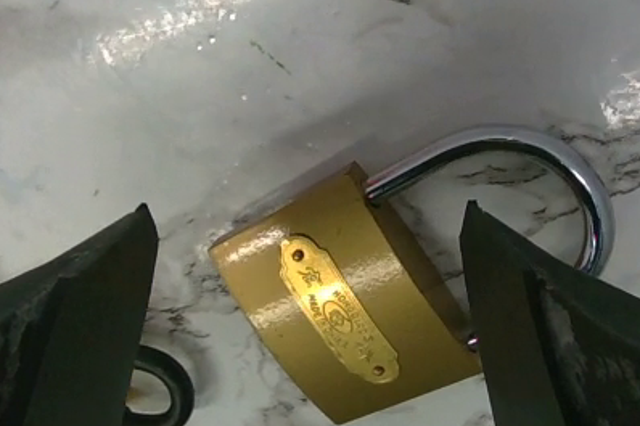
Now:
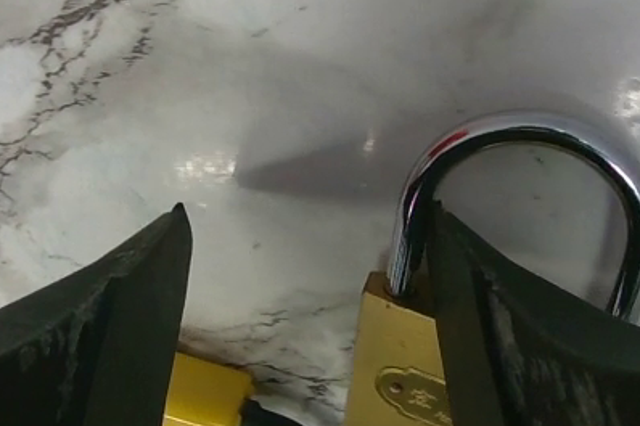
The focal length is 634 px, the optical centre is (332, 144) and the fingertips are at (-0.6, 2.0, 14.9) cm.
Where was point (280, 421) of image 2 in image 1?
[153, 354]
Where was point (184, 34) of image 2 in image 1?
[1, 19]
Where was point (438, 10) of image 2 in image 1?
out of view
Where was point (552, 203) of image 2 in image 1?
[302, 101]
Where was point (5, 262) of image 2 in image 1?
out of view
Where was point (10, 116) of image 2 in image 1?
out of view
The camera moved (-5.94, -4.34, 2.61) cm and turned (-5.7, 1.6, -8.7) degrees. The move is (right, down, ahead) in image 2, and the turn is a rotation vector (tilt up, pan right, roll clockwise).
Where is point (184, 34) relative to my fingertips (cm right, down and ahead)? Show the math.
In image 1: (1, 19)
Lens distortion: small
With the camera's turn undone = (1, 19) rotated by (5.7, -1.6, 8.7) degrees = (-3, -103)
Parallax in x = -3 - 184 = -187 px
Pixels from centre = -3 - 332 = -335 px
Depth = (focal length * move right - pixels from centre * move ahead) / parallax = (634 * (-5.94) - (-335) * 2.61) / (-187) = (-3765.96 - (-874.35)) / (-187) = -2891.61 / (-187) = 15.5 cm
Right of the camera = (x - centre x) * depth / focal length = (184 - 332) * 15.5 / 634 = -3.6 cm
Down from the camera = (y - centre y) * depth / focal length = (34 - 144) * 15.5 / 634 = -2.7 cm
From the fingertips = (right, down, depth) - fingertips = (-3.6, -2.7, 15.5) - (-0.6, 2.0, 14.9) = (-3.0, -4.7, 0.6) cm
Between the fingers? no
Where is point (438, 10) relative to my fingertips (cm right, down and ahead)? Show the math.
In image 1: out of view, so can't triangulate
Estimated depth ≈ 13.2 cm
Right of the camera = (x - centre x) * depth / focal length = (438 - 332) * 13.2 / 634 = 2.2 cm
Down from the camera = (y - centre y) * depth / focal length = (10 - 144) * 13.2 / 634 = -2.8 cm
From the fingertips = (right, down, depth) - fingertips = (2.2, -2.8, 13.2) - (-0.6, 2.0, 14.9) = (2.8, -4.8, -1.7) cm
Between the fingers? no
